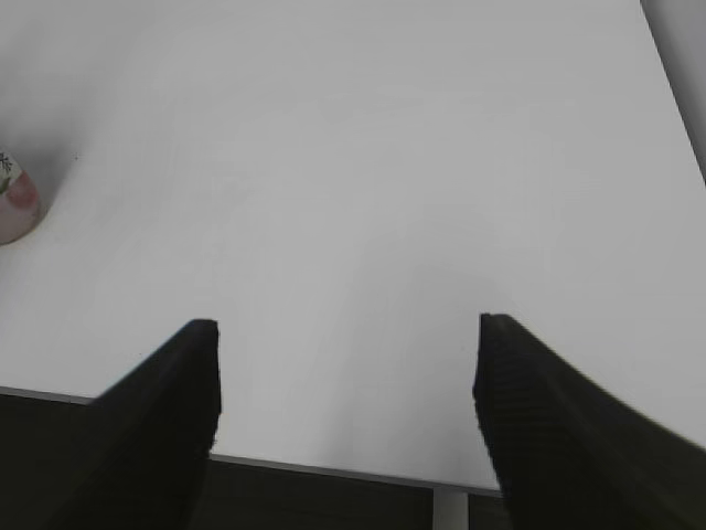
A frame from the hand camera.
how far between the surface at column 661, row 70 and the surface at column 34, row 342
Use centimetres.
58.9 cm or so.

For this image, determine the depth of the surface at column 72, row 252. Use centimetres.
40.1 cm, roughly.

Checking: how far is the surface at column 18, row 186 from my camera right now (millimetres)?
The depth is 385 mm.

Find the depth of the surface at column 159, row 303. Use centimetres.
It's roughly 38.0 cm from the lens.

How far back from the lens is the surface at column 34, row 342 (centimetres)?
The surface at column 34, row 342 sits about 36.2 cm away.

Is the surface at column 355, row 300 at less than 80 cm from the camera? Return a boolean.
true

